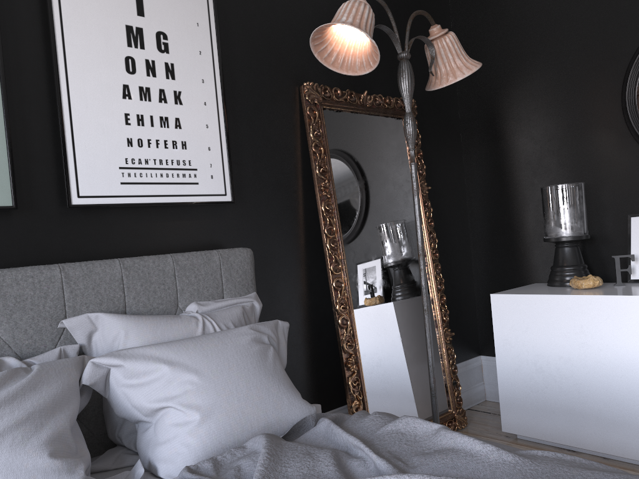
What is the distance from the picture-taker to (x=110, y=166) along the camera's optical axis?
2.34 meters

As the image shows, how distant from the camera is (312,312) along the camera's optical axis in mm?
3106

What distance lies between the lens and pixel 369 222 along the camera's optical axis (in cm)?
331

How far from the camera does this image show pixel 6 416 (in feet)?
4.86

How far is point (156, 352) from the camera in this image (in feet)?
6.17

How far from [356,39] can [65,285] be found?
64.5 inches

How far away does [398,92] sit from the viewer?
3.70m

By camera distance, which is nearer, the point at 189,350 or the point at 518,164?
the point at 189,350

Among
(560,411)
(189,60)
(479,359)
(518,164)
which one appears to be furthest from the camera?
(479,359)

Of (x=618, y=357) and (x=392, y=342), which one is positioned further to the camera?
(x=392, y=342)

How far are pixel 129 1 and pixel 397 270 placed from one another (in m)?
2.04

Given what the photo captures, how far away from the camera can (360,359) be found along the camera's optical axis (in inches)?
122

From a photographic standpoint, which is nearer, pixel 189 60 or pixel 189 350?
pixel 189 350

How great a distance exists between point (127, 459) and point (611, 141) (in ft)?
10.4

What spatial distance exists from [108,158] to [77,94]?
0.28m

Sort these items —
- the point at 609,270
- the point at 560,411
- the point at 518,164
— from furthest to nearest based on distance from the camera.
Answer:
the point at 518,164, the point at 609,270, the point at 560,411

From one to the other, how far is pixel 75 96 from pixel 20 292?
0.83m

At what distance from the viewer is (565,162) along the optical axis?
360 cm

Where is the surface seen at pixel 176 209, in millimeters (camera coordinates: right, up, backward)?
(-666, 190, -2583)

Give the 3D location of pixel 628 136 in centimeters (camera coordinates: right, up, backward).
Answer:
(185, 68, -331)

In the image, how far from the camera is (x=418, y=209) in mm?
2696

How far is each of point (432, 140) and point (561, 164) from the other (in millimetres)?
866

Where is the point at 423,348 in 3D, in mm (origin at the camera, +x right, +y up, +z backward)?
(653, -618, -3476)
